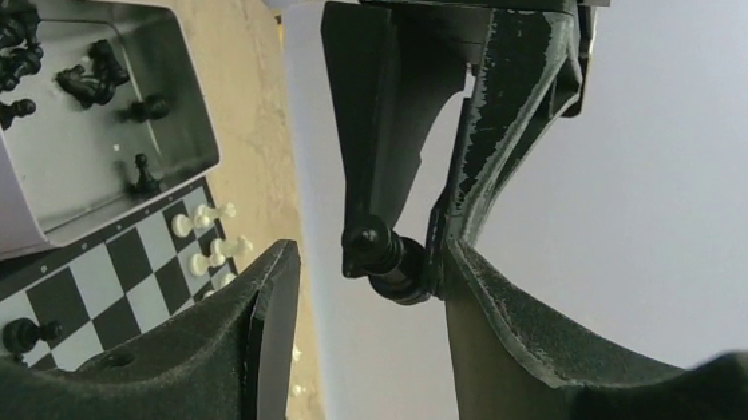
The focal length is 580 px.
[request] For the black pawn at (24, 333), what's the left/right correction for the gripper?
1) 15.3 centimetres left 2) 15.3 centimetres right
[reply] 1
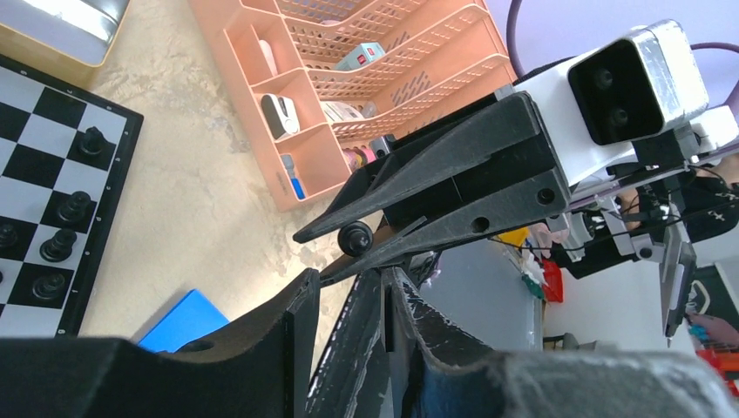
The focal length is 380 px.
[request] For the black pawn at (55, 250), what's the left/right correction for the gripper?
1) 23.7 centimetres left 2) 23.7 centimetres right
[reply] 1
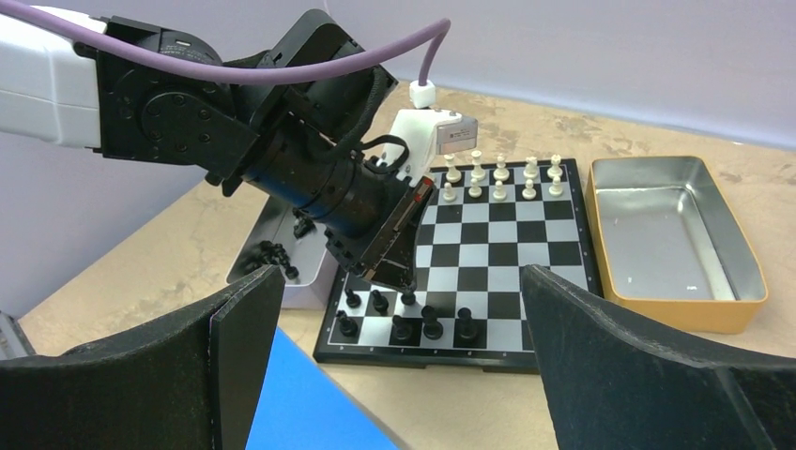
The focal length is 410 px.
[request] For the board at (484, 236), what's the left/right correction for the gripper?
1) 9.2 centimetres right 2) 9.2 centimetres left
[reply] 1
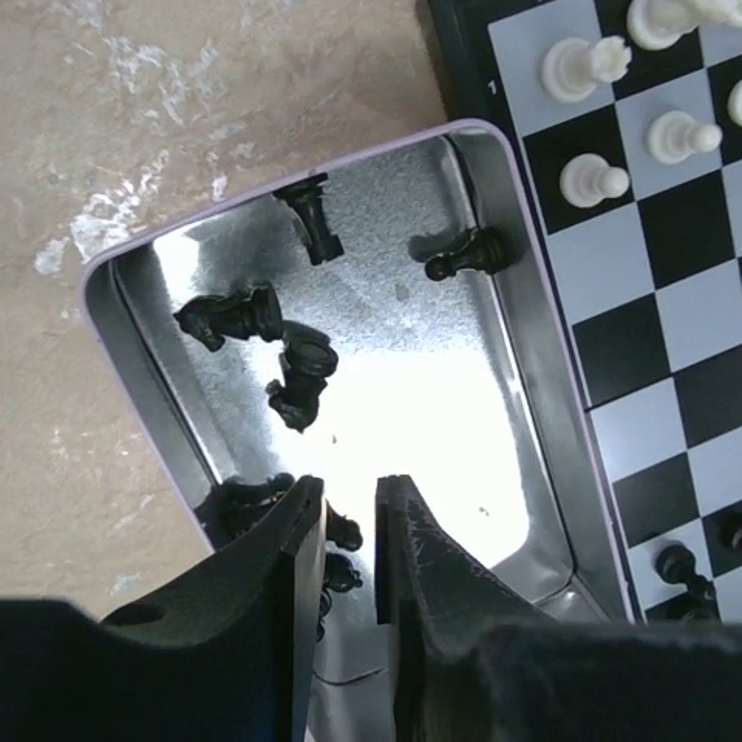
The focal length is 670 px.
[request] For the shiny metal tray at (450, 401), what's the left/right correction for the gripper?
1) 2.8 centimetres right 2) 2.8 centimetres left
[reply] 1
